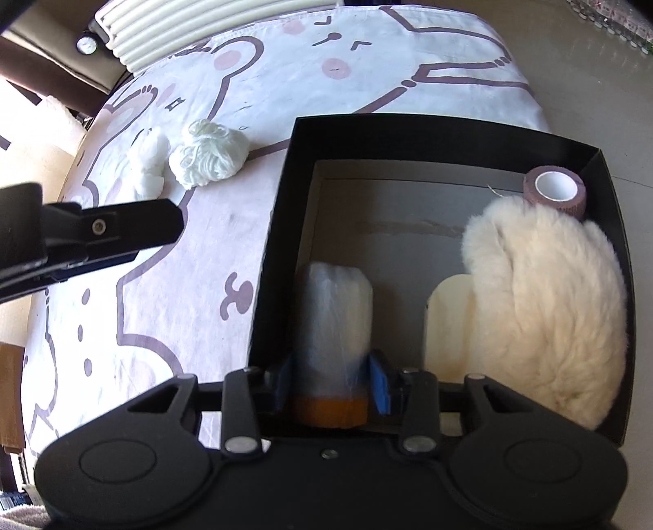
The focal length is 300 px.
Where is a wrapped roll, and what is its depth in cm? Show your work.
Position in the image: (335, 326)
Opposite edges: (327, 428), (337, 265)
Apparent size = sqrt((337 - 327)**2 + (428 - 265)**2) = 163 px
True size ~ 7.6 cm
Depth = focal length * true size / apparent size = 300 * 7.6 / 163 = 14.0 cm
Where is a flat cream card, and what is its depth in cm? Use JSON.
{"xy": [449, 322], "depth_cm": 15.9}
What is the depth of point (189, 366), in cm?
21.3
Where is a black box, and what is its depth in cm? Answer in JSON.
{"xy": [449, 131], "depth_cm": 15.6}
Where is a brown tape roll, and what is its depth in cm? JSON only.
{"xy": [557, 192], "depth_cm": 14.2}
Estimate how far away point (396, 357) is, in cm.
18.1
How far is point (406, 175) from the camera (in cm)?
20.5
